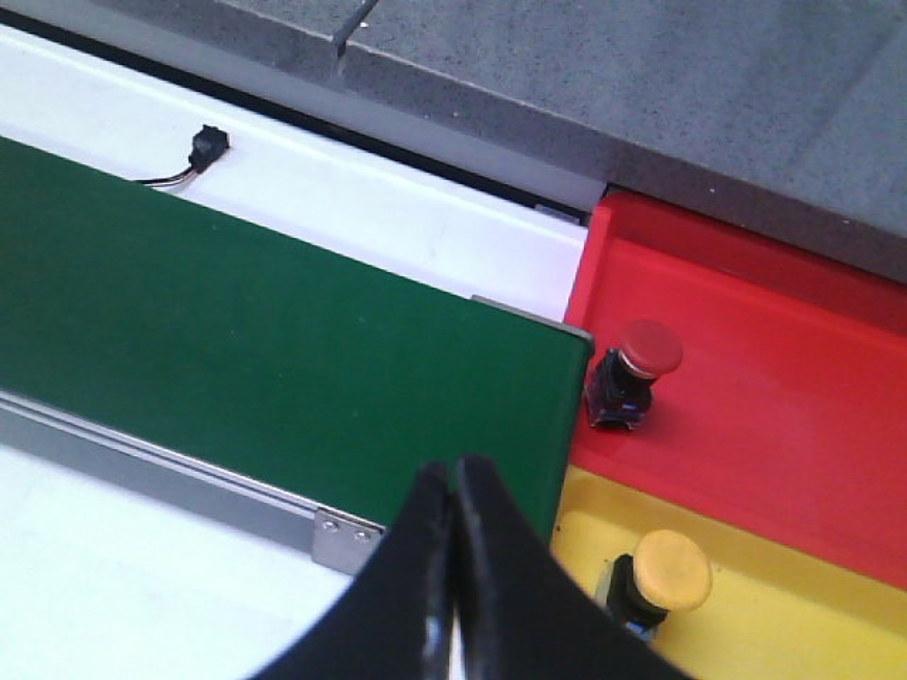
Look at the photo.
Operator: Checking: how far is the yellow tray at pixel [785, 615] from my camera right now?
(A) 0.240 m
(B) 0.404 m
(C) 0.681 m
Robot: (B)
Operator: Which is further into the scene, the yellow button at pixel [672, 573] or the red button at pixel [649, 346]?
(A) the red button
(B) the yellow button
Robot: (A)
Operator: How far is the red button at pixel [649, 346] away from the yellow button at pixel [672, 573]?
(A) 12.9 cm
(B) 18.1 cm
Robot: (A)
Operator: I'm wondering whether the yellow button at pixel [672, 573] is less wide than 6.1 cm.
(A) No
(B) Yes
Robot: (B)
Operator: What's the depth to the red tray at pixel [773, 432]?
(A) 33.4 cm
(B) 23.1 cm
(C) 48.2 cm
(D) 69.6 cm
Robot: (C)
